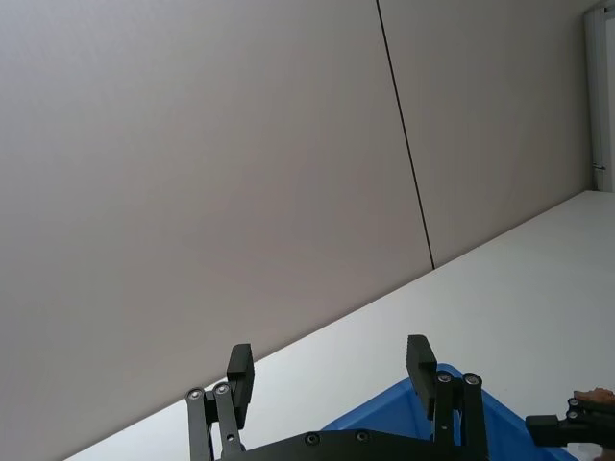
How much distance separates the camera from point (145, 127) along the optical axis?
47.0 centimetres

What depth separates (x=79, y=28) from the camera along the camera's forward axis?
1.398 feet

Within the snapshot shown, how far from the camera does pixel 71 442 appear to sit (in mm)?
490

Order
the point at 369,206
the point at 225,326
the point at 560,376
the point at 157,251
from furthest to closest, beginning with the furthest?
the point at 369,206 > the point at 225,326 > the point at 157,251 > the point at 560,376

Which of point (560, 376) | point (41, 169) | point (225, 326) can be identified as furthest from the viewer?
point (225, 326)

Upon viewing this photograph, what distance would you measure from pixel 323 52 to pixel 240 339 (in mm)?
438

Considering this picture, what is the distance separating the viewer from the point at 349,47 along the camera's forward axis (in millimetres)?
559

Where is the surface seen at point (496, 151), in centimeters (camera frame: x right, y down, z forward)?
(35.1, -13.8, 70.6)

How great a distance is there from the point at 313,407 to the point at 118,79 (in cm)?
45.8

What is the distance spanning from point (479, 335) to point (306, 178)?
321 mm

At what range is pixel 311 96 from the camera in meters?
0.549

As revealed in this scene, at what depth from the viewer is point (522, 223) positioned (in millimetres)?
769

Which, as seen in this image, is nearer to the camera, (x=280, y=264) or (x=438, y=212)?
(x=280, y=264)

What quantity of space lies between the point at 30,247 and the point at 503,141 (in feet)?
2.512

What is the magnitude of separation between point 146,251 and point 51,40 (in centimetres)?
26.2

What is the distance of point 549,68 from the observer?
2.358 feet

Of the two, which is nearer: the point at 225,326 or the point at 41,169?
the point at 41,169

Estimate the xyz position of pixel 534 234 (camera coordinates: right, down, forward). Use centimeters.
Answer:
(41.7, 1.9, 69.5)

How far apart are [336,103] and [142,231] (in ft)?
1.080

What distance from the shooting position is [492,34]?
653mm

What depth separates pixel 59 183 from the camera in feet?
1.453

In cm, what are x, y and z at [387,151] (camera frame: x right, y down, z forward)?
(12.8, -11.9, 61.5)
